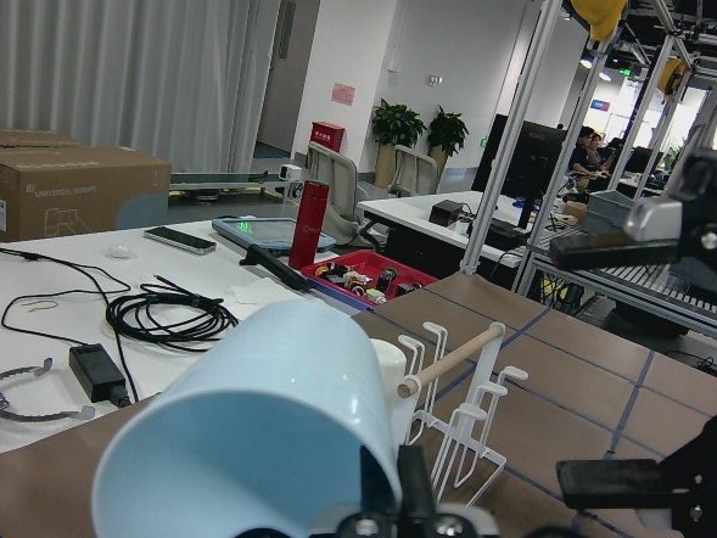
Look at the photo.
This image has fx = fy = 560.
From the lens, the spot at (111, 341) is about 0.91 meters away.
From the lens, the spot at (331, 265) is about 1.38 meters away.
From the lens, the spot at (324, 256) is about 1.50 meters away.
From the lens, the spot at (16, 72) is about 3.10 meters away.
